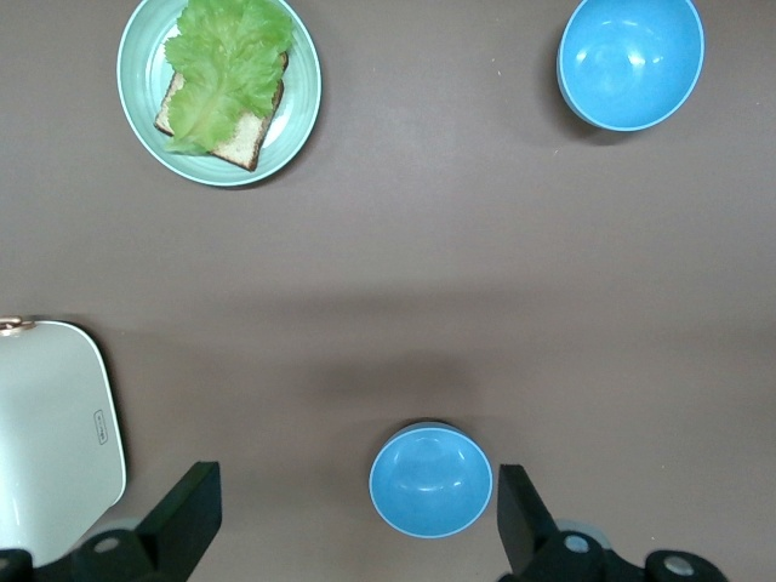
How far should the end effector advance along its axis to be level with the blue bowl at x=432, y=475, in inches? Round it. Spell it out.
=> fifteen inches
wrist cam: the blue bowl at x=432, y=475 above or below the jaws' center line, how far
I need it in inches. Round it. Spell it out.
=> down by seven inches
Check: the blue bowl at x=432, y=475 lies to the left of the end effector? (yes/no)
=> no
